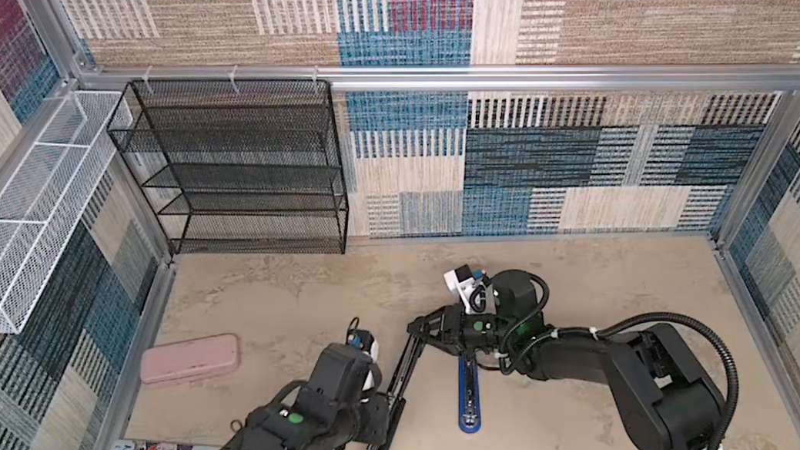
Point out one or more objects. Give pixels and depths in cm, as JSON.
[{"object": "black wire shelf rack", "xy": [231, 167], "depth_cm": 113.5}, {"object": "white wire mesh basket", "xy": [6, 266], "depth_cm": 73.2}]
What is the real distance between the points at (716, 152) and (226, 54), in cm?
91.8
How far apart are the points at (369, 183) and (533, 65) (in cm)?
38.6
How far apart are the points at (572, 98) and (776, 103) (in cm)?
37.1
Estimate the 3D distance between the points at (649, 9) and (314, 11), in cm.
52.2
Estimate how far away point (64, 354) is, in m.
0.921
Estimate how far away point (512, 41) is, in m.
0.953
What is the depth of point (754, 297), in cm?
119.6
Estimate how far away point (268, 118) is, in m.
1.044
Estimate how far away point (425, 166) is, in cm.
114.6
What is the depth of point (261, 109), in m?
1.030
